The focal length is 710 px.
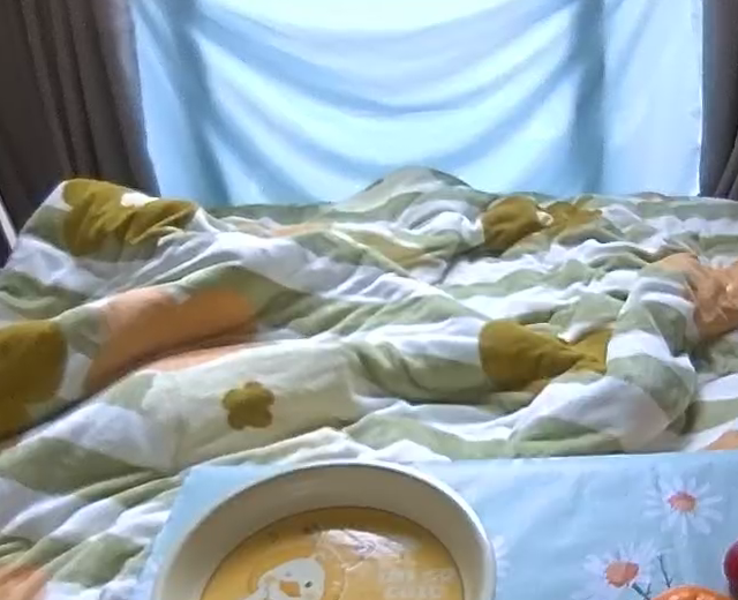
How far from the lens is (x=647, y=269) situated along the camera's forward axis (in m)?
0.98

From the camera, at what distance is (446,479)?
48.4 cm

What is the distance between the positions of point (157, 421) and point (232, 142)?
3.284 ft

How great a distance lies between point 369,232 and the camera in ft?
4.01

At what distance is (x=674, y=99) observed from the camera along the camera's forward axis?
152.5 centimetres

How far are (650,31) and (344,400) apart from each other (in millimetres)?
1157

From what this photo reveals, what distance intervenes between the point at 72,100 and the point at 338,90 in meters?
0.62

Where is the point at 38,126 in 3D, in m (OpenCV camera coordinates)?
(-0.766, -0.418, 1.485)

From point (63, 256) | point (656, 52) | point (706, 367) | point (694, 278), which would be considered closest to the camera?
point (706, 367)

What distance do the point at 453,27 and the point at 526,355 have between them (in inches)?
37.74

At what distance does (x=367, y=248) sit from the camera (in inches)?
44.92

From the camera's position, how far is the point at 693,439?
73.6 centimetres

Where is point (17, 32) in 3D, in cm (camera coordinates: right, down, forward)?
(-80.5, -62.2, 139.1)

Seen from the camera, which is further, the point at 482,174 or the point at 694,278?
the point at 482,174

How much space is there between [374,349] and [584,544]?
536 mm

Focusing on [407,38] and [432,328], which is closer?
[432,328]

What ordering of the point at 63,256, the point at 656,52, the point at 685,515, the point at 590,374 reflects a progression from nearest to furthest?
the point at 685,515, the point at 590,374, the point at 63,256, the point at 656,52

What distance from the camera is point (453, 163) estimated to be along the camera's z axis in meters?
1.65

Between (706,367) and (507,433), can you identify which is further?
(706,367)

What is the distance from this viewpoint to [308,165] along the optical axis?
67.12 inches

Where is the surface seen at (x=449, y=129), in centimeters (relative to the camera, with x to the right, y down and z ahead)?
(17.6, -39.9, 162.5)

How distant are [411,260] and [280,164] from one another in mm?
654

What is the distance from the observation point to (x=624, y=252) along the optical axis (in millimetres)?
1114
